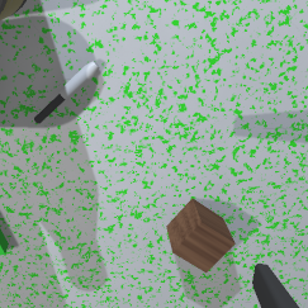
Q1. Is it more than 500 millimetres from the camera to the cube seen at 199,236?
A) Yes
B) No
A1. B) No

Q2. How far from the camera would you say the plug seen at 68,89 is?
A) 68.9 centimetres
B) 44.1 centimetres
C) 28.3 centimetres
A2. C) 28.3 centimetres

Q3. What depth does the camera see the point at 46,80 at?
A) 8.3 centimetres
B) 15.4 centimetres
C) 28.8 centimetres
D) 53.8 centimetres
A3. C) 28.8 centimetres

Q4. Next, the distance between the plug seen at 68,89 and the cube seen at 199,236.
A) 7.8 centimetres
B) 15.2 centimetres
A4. B) 15.2 centimetres

